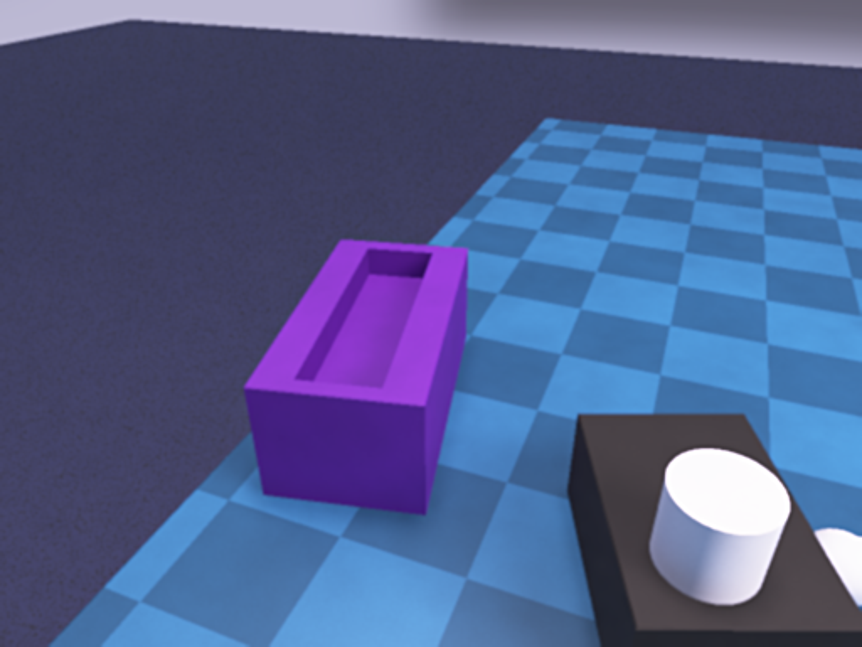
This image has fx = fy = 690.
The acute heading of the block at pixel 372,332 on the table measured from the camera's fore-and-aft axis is 10 degrees.
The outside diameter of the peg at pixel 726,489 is 30 millimetres.
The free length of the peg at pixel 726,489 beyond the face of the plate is 26 millimetres.
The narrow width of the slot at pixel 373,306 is 32 millimetres.
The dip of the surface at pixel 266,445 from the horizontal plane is 90 degrees.
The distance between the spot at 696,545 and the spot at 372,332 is 160 millimetres.
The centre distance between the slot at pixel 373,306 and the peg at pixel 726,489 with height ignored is 154 millimetres.
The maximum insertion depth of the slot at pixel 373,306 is 14 millimetres.
